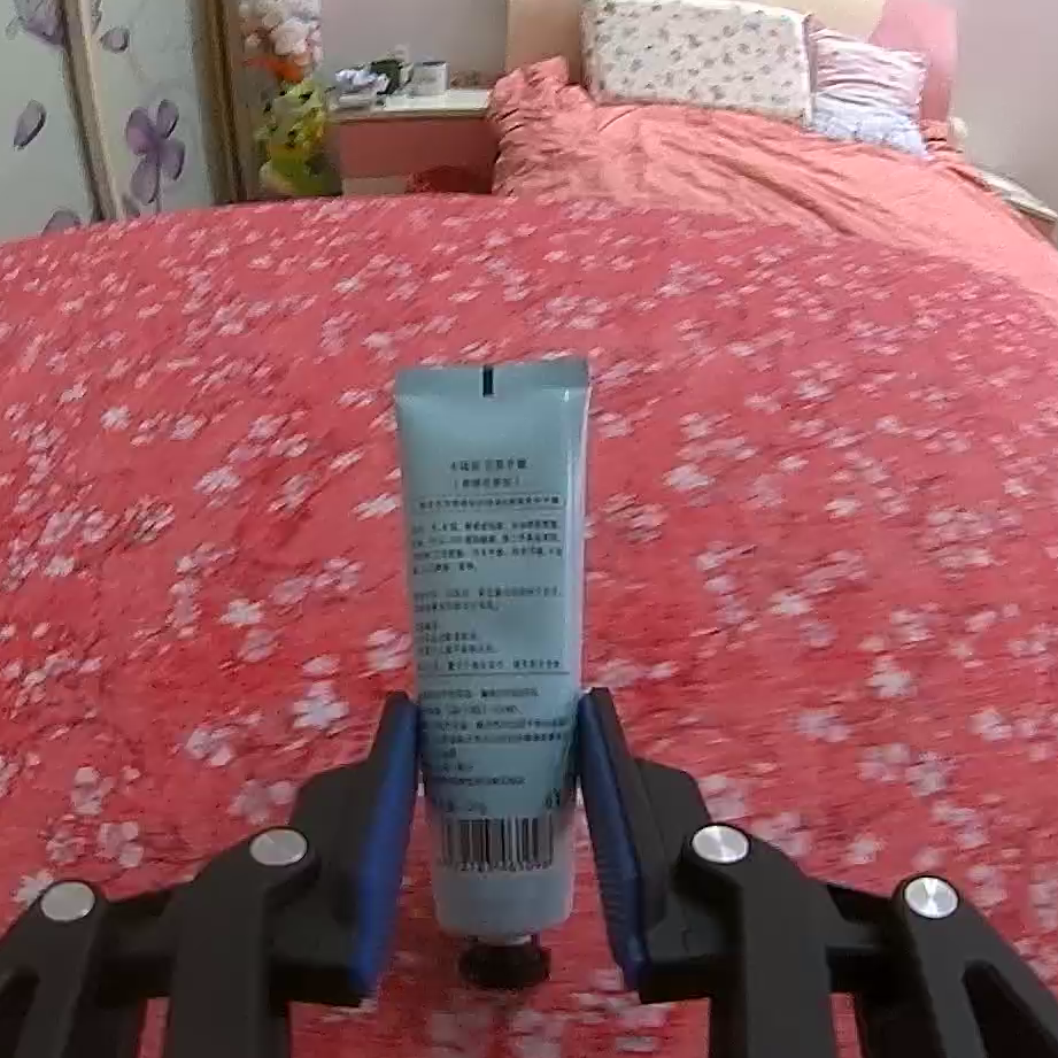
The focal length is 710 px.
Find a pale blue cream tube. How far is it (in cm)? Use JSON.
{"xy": [492, 601], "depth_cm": 10.4}
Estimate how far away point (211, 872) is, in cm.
6.8
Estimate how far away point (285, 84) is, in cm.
159.3
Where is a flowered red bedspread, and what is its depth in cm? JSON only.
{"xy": [47, 601], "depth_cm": 17.1}
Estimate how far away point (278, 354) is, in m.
0.26
